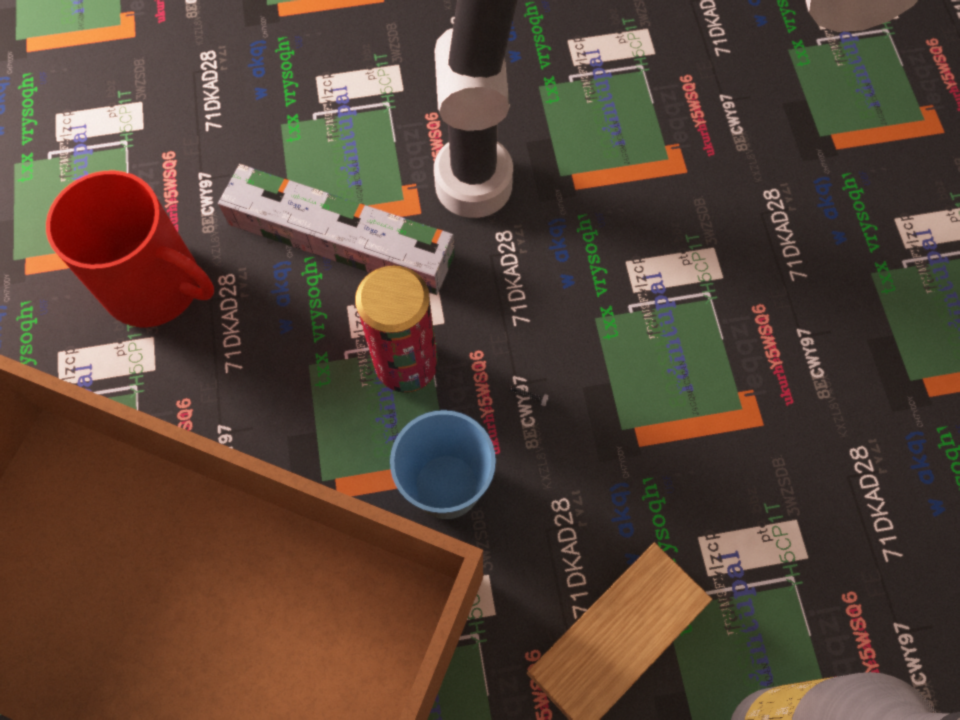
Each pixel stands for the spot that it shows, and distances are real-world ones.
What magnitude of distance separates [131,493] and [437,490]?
0.25 m

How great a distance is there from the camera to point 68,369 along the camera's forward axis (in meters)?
0.80

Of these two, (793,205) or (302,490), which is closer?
(302,490)

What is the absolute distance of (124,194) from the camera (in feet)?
2.51

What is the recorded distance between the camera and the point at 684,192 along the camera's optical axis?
2.811 ft

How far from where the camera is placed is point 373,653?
0.70m

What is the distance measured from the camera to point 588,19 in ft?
3.06

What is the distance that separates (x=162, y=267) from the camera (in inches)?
29.54

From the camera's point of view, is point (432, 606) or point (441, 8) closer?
point (432, 606)

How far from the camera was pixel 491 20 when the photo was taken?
0.63m

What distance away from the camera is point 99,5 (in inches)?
37.05

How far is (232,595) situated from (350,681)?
0.371 ft

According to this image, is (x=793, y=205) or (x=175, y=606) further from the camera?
(x=793, y=205)

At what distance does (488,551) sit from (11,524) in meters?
0.38

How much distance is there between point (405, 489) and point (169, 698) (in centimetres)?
23.4

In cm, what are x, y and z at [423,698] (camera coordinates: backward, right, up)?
(-58.4, -3.5, -21.1)

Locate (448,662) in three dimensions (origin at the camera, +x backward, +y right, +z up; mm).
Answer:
(-690, -23, -223)
